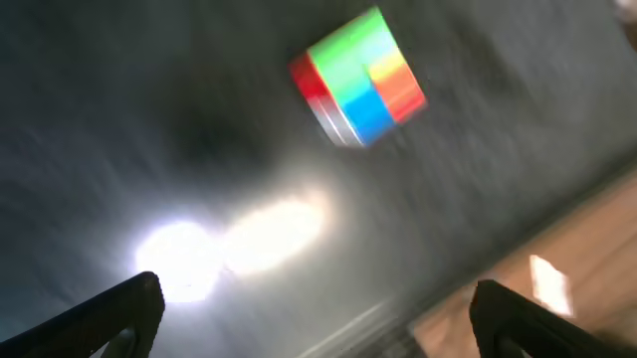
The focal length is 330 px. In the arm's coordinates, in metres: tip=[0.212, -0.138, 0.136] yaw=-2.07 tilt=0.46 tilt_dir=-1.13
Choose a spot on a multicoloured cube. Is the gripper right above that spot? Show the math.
Multicoloured cube: pixel (360, 78)
Going straight down, the gripper lands at: (265, 200)
Gap right in the image ≈ 0.047 m
Gap up in the image ≈ 0.078 m
Image right, in the arm's axes = (cos(yaw), sin(yaw)) = (cos(-2.07), sin(-2.07)) = (-0.479, -0.878)
Image up, in the arm's axes = (-sin(yaw), cos(yaw)) = (0.878, -0.479)
Move = gap right × image right + gap up × image up = 0.047 × (-0.479, -0.878) + 0.078 × (0.878, -0.479) = (0.046, -0.079) m
Target = tip + move = (0.212, -0.138) + (0.046, -0.079) = (0.258, -0.217) m
Length of the move = √(0.046² + (-0.079)²) = 0.091 m
Lined up (within 0.02 m)? 0.091 ≥ 0.02, so no
